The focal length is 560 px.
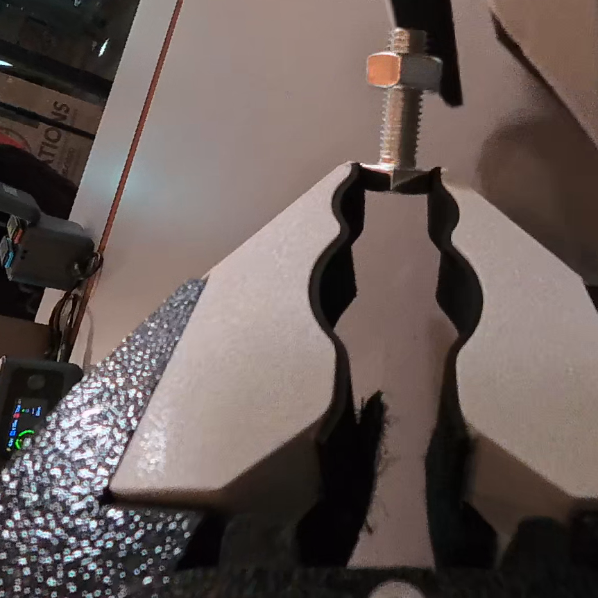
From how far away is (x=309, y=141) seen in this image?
0.23 m

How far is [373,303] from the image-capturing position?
0.18 metres

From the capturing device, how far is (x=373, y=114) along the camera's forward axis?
0.20 meters

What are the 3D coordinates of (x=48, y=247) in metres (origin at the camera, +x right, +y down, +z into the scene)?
(-0.190, -0.046, 0.476)

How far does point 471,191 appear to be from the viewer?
11.4 centimetres

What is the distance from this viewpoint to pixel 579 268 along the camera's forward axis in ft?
0.39

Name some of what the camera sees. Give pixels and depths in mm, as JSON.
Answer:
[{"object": "nut", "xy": [403, 68], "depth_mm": 117}, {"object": "bolt", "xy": [397, 122], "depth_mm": 121}]

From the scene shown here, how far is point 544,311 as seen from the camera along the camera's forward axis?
0.09 metres

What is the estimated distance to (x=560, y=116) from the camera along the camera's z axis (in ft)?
0.42

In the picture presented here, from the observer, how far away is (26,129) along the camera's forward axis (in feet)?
12.06
